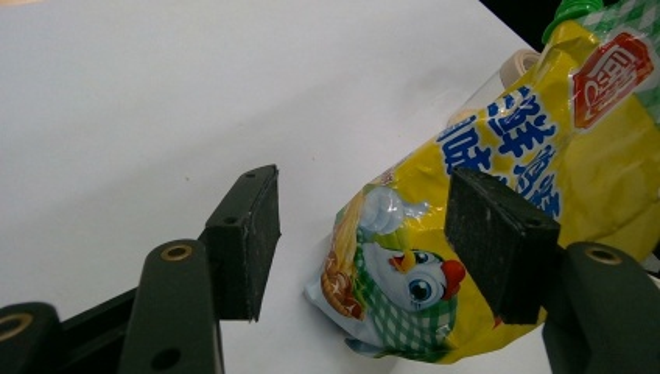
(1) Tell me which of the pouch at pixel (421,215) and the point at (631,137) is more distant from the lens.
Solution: pouch at pixel (421,215)
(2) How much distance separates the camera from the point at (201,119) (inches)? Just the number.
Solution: 9.8
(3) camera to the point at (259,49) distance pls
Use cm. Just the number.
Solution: 30.9
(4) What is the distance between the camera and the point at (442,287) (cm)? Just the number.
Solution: 14.3
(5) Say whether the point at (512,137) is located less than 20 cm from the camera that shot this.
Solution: Yes
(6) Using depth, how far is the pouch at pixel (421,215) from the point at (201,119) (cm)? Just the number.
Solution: 17.7
